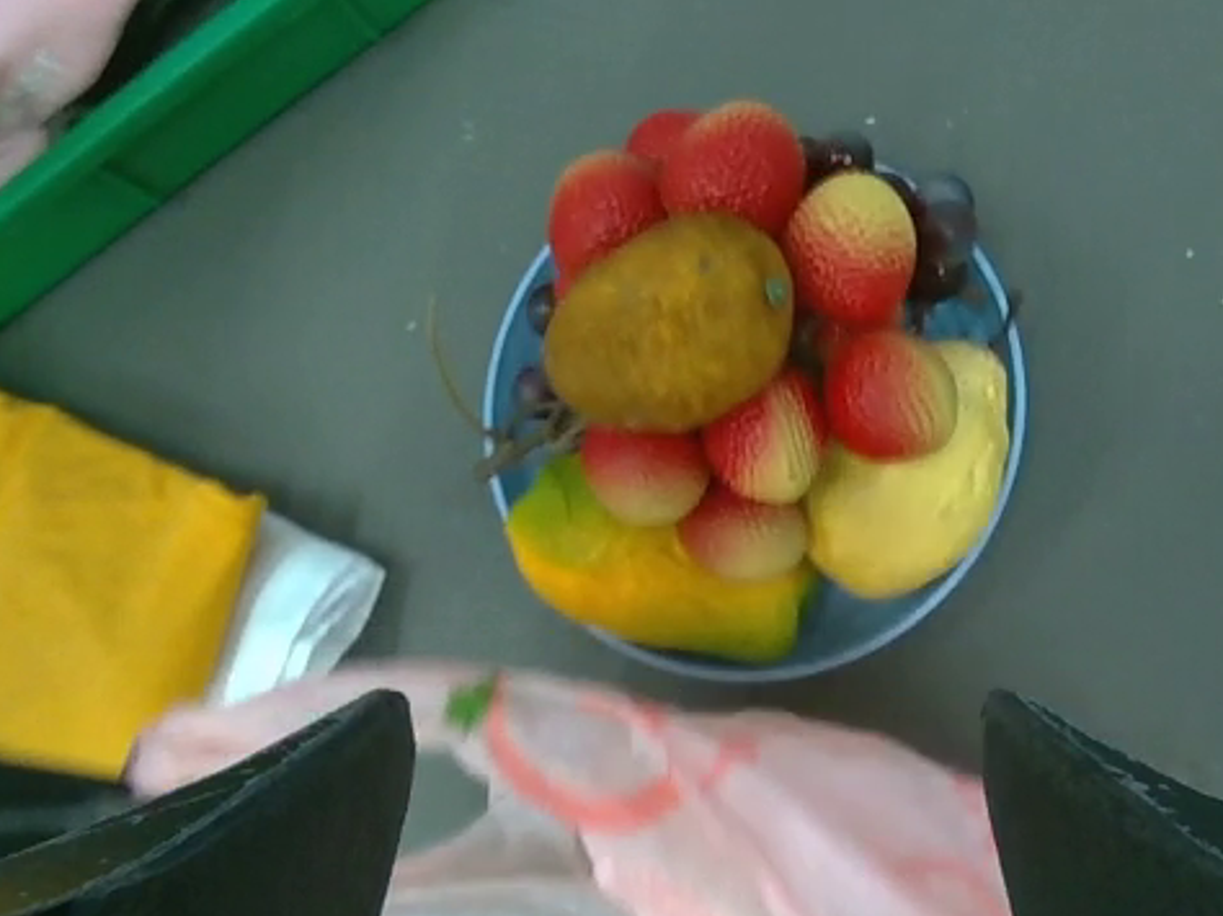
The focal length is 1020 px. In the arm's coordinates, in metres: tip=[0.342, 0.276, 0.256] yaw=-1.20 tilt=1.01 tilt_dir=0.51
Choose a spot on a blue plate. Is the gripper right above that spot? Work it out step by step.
Blue plate: pixel (842, 630)
Where the gripper would land: (836, 704)
Error right in the image ≈ 0.005 m
Error up in the image ≈ 0.026 m
Image right, in the arm's axes = (cos(yaw), sin(yaw)) = (cos(-1.20), sin(-1.20)) = (0.362, -0.932)
Image up, in the arm's axes = (-sin(yaw), cos(yaw)) = (0.932, 0.362)
Move = error right * image right + error up * image up = 0.005 * (0.362, -0.932) + 0.026 * (0.932, 0.362) = (0.026, 0.005) m
New position = tip + move = (0.342, 0.276) + (0.026, 0.005) = (0.368, 0.281) m
Length of the move = sqrt(0.026^2 + 0.005^2) = 0.026 m
Lined up (within 0.02 m)? 0.026 >= 0.02, so no
